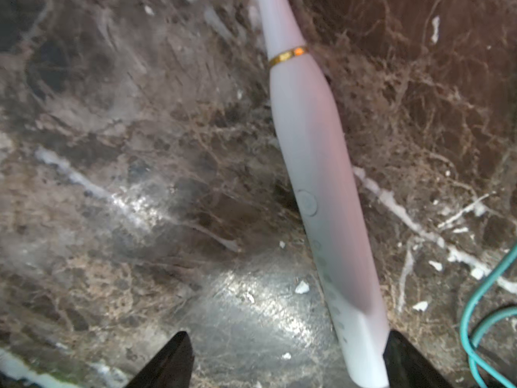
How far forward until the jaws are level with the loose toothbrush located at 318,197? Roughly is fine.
In the pointing direction, the distance still to close between the jaws and the loose toothbrush located at 318,197 is 2 centimeters.
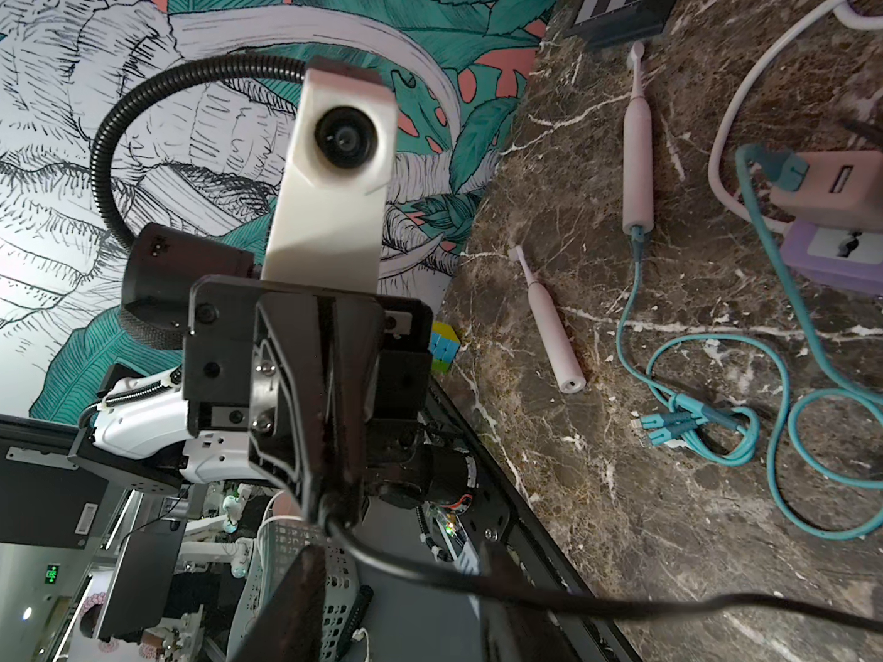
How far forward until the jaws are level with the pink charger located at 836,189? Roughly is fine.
In the pointing direction, the distance still to close between the jaws and the pink charger located at 836,189 is 15 centimeters.
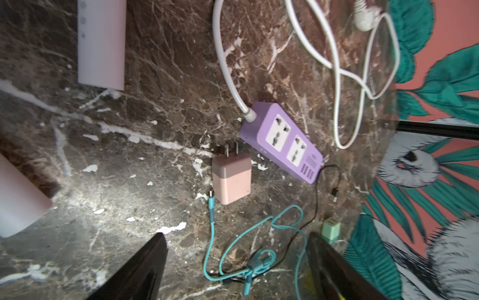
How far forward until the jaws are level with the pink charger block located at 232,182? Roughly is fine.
In the pointing direction, the distance still to close between the jaws and the pink charger block located at 232,182 is 8 centimeters.
